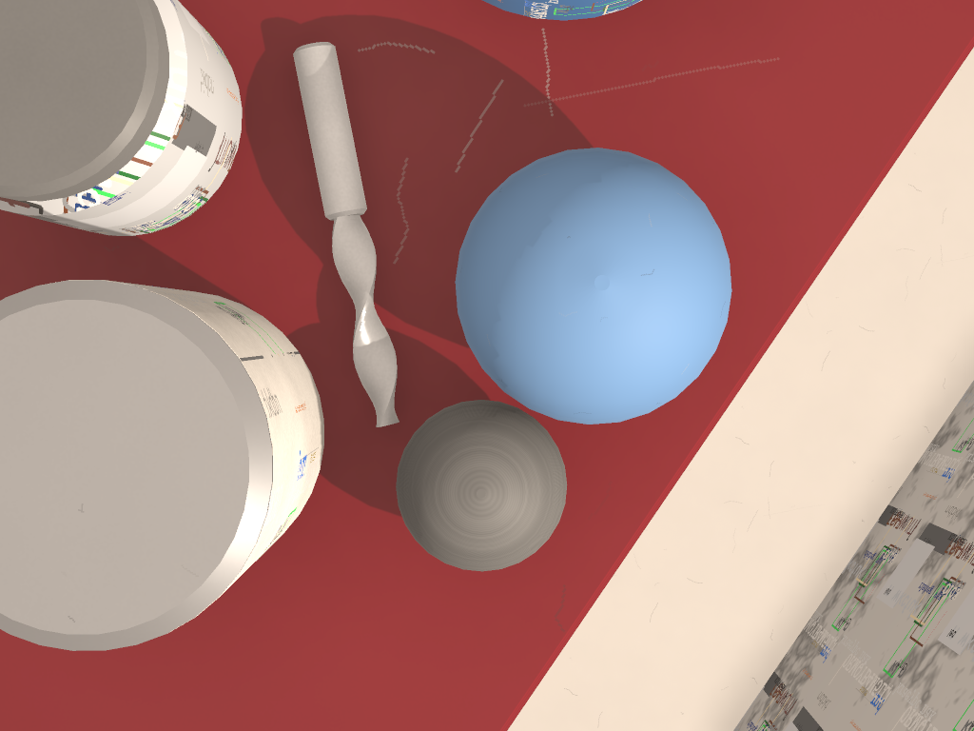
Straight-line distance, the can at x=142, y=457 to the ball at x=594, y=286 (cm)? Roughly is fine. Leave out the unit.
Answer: 11
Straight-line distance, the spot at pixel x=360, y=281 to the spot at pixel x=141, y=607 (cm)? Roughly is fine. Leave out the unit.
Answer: 13
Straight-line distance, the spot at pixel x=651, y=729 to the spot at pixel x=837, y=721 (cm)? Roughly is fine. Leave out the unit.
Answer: 25
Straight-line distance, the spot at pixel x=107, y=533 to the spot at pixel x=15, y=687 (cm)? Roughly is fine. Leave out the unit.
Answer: 13
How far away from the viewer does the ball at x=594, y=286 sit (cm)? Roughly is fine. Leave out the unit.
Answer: 36
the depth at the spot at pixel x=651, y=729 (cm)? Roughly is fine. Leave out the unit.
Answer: 136
